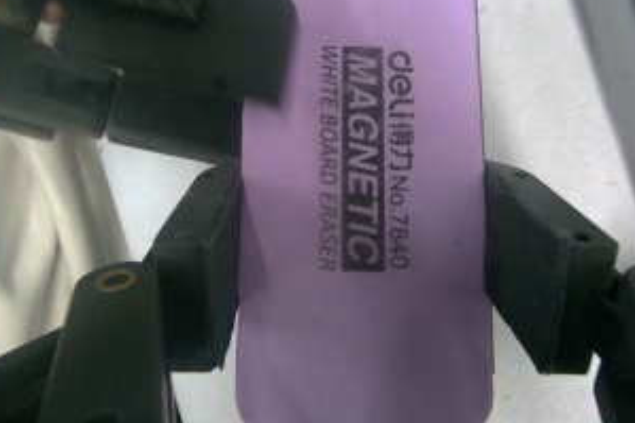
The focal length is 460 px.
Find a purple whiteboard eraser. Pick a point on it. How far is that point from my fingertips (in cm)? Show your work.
Where the fingertips would meet: pixel (356, 196), depth ≈ 11.2 cm
Purple whiteboard eraser: pixel (366, 349), depth ≈ 8.7 cm
Forward = object depth - fingertip depth = 8.7 - 11.2 = -2.5 cm
Right of the fingertips ≈ 0.0 cm
Down from the fingertips ≈ 2.8 cm
Distance = sqrt(forward^2 + right^2 + down^2) = sqrt((-2.5)^2 + 0.0^2 + 2.8^2) = 3.8 cm
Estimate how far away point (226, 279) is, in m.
0.08
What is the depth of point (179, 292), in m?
0.07
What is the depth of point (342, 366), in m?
0.09
